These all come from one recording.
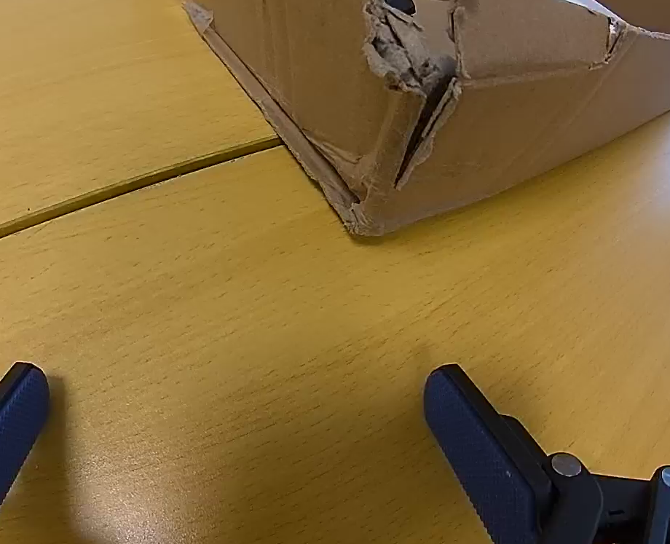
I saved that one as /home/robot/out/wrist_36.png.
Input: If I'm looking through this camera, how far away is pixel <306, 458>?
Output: It's 121mm away.
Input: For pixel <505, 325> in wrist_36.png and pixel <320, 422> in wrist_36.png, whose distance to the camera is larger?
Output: The farther one is pixel <505, 325> in wrist_36.png.
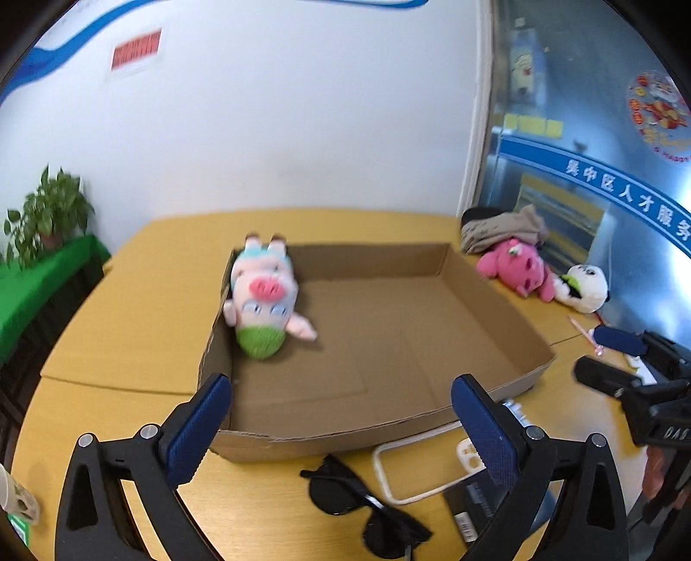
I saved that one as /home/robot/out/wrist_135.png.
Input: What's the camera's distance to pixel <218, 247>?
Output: Roughly 631mm.
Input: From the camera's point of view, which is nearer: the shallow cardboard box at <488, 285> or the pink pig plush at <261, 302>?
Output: The pink pig plush, I think.
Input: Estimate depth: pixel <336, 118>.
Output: I'd estimate 769mm.
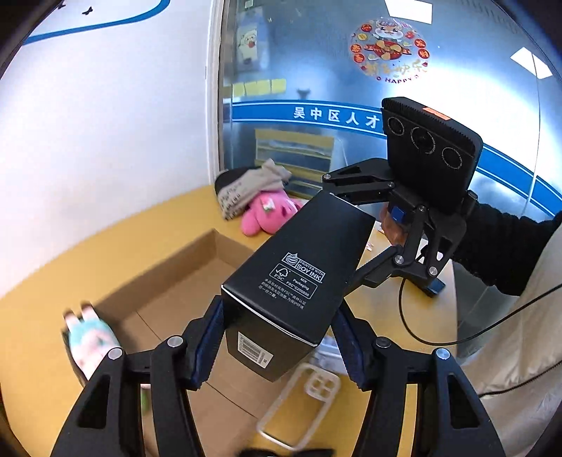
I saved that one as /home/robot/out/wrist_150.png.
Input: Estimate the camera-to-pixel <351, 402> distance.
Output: 265mm.
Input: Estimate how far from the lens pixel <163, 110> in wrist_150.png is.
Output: Pixel <163, 110> in wrist_150.png sits about 702mm away.
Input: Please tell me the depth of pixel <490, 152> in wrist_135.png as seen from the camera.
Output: Around 912mm.
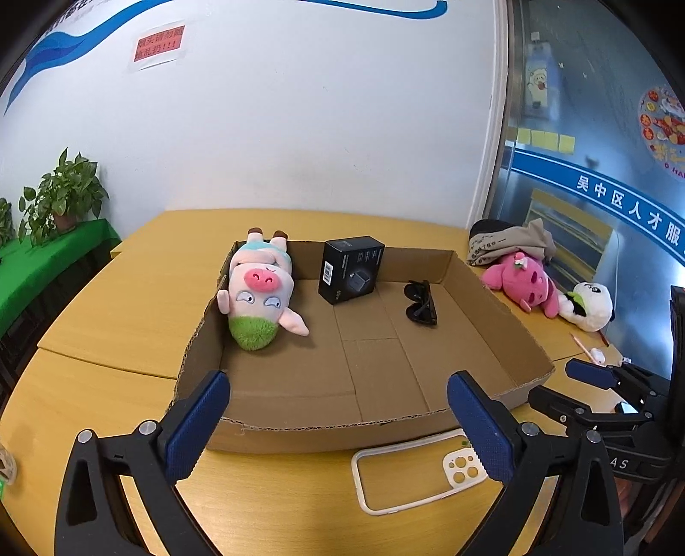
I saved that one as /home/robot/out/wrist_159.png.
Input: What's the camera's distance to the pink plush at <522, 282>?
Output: Looks like 507mm.
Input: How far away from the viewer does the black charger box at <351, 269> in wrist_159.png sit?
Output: It's roughly 424mm from the lens.
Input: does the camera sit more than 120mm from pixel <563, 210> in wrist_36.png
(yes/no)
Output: Yes.
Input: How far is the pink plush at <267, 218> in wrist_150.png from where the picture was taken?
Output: Approximately 646mm.
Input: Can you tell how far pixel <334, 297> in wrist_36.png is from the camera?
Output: Roughly 149mm.
